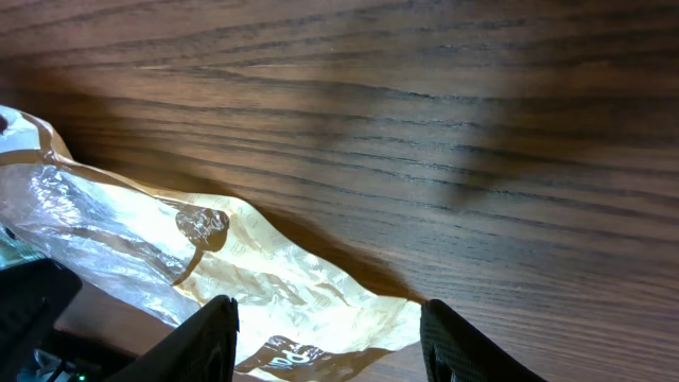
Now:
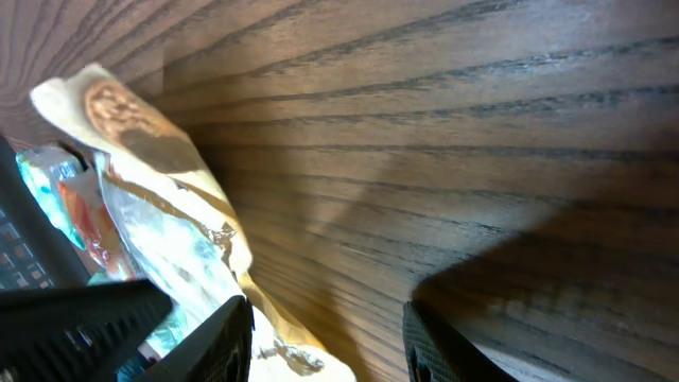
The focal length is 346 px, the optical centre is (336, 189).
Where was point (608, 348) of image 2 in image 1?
[337, 81]
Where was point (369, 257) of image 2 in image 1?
[164, 69]
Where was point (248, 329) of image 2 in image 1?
on the gripper
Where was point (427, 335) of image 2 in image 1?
on the gripper
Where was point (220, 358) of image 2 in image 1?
on the gripper
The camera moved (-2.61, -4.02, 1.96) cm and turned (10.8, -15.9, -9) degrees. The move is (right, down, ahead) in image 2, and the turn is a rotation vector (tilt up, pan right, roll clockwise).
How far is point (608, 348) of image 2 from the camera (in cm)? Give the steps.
Same point in image 1: (337, 81)
Lens distortion: small
Without the rotation = (337, 81) rotated by (-10.8, 15.9, 9) degrees = (446, 155)
Disparity in y = 155 - 348 = -193 px
Pixels from centre = 155 - 189 = -34 px
Depth = (focal length * move down - pixels from centre * move ahead) / disparity = (346 * (-4.02) - (-34) * 1.96) / (-193) = (-1390.92 - (-66.64)) / (-193) = -1324.28 / (-193) = 6.9 cm
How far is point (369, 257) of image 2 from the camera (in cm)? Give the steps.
Same point in image 1: (164, 69)
Lens distortion: small
Without the rotation = (164, 69) rotated by (-10.8, 15.9, 9) degrees = (290, 130)
Disparity in y = 130 - 257 = -127 px
Pixels from centre = 130 - 189 = -59 px
Depth = (focal length * move down - pixels from centre * move ahead) / disparity = (346 * (-4.02) - (-59) * 1.96) / (-127) = (-1390.92 - (-115.64)) / (-127) = -1275.28 / (-127) = 10.0 cm
